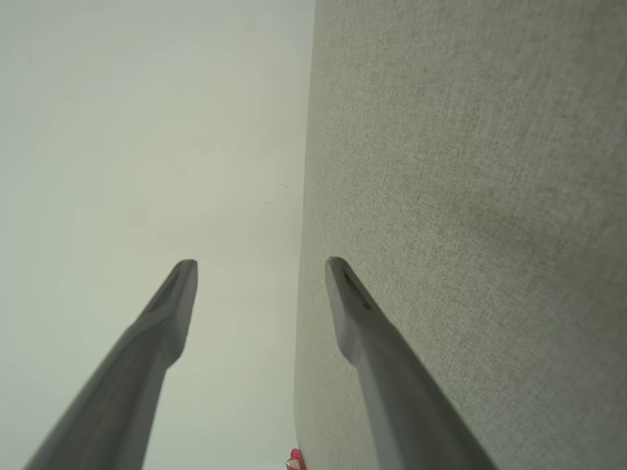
Tell me how far into the scene the spot at <492, 437> sits, measured from the camera. Tell me briefly.
=> The depth is 14.8cm.
From this vantage point, how far off is the spot at <164, 336>? Tell me briefly.
=> About 7.8cm from the camera.
From where this photo was taken, how far away is the spot at <236, 419>? Tell me briefly.
=> Estimated at 89.0cm.
Along the viewing direction, how far away is the spot at <63, 167>? Tell me briefly.
=> About 52.2cm.
From the camera, how far is the spot at <430, 264>? Tell me briefly.
=> Close to 17.9cm.
What's the z-distance of the spot at <408, 201> from the camera? Tell me briefly.
=> About 19.3cm.
